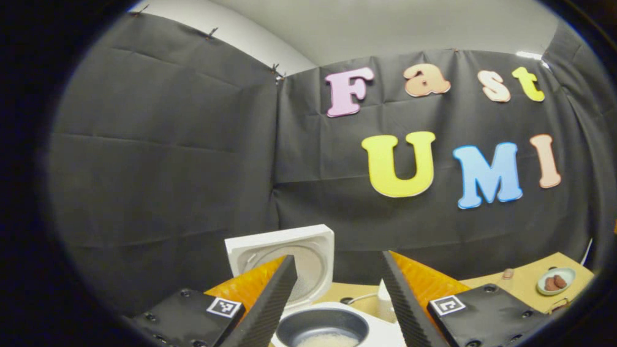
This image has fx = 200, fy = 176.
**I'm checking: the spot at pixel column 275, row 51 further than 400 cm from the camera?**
No

